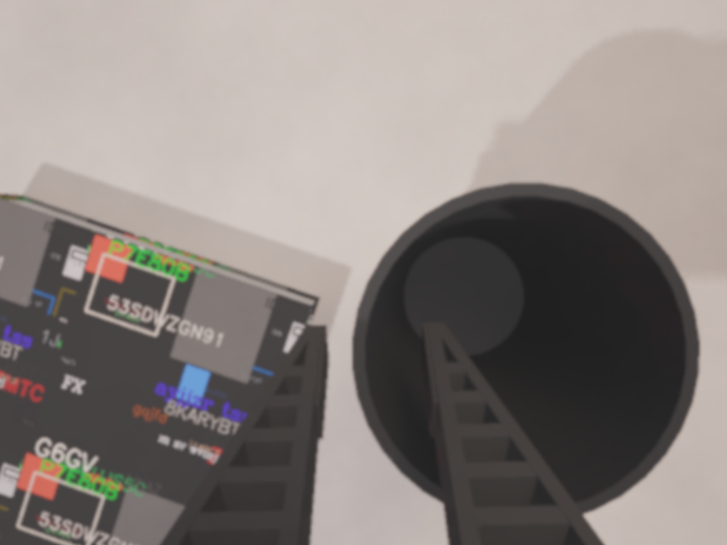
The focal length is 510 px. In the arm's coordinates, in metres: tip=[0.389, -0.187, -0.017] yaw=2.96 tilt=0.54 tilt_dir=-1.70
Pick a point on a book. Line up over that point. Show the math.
Book: pixel (64, 425)
Going straight down, the gripper lands at: (377, 322)
Offset right in the picture ≈ -0.121 m
Offset up in the picture ≈ -0.044 m
Picture right, in the arm's axes = (cos(yaw), sin(yaw)) = (cos(2.96), sin(2.96)) = (-0.984, 0.181)
Picture up, in the arm's axes = (-sin(yaw), cos(yaw)) = (-0.181, -0.984)
Move = offset right × picture right + offset up × picture up = -0.121 × (-0.984, 0.181) + (-0.044) × (-0.181, -0.984) = (0.127, 0.021) m
New position = tip + move = (0.389, -0.187) + (0.127, 0.021) = (0.516, -0.166) m
Length of the move = √(0.127² + 0.021²) = 0.129 m
Already lined up (within 0.02 m)? 0.129 ≥ 0.02, so no
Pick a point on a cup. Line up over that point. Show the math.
Cup: pixel (536, 334)
Going straight down, the gripper lands at: (377, 322)
Offset right in the picture ≈ 0.057 m
Offset up in the picture ≈ -0.011 m
Picture right, in the arm's axes = (cos(yaw), sin(yaw)) = (cos(2.96), sin(2.96)) = (-0.984, 0.181)
Picture up, in the arm's axes = (-sin(yaw), cos(yaw)) = (-0.181, -0.984)
Move = offset right × picture right + offset up × picture up = 0.057 × (-0.984, 0.181) + (-0.011) × (-0.181, -0.984) = (-0.054, 0.021) m
New position = tip + move = (0.389, -0.187) + (-0.054, 0.021) = (0.335, -0.166) m
Length of the move = √((-0.054)² + 0.021²) = 0.058 m
Already lined up (within 0.02 m)? 0.058 ≥ 0.02, so no
